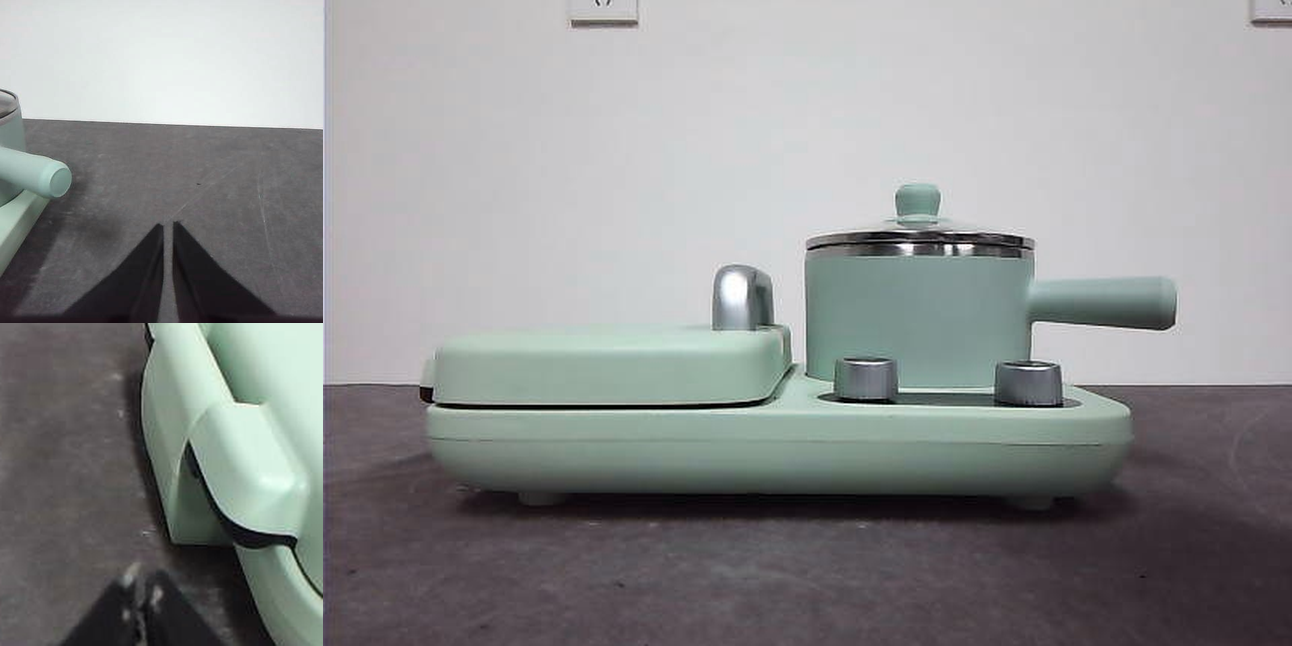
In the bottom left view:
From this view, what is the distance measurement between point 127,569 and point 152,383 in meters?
0.091

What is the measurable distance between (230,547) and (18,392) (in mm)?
146

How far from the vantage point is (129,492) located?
1.119 feet

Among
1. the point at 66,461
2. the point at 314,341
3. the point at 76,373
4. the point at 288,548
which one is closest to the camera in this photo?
the point at 288,548

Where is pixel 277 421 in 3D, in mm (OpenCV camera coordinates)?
(41, -22, 259)

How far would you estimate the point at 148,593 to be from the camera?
0.363 feet

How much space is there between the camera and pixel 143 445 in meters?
0.374

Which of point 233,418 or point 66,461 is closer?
point 233,418

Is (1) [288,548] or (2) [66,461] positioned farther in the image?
(2) [66,461]

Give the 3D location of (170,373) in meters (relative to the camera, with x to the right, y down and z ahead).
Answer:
(0.004, -0.047, 0.306)

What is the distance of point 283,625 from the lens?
0.243 meters

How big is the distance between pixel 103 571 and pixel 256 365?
0.336ft

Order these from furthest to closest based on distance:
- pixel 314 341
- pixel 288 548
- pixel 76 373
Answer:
pixel 76 373
pixel 314 341
pixel 288 548

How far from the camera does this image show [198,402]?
0.277m

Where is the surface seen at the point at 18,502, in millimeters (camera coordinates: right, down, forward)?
(-62, 8, 317)

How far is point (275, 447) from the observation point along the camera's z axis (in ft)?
0.807

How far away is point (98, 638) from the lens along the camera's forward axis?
97 millimetres

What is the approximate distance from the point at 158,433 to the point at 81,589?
0.258 feet

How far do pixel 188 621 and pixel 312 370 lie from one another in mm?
200

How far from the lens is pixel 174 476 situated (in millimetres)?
294

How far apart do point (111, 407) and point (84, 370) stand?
4.0cm

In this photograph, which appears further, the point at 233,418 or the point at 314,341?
the point at 314,341

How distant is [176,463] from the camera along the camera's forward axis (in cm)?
29.4
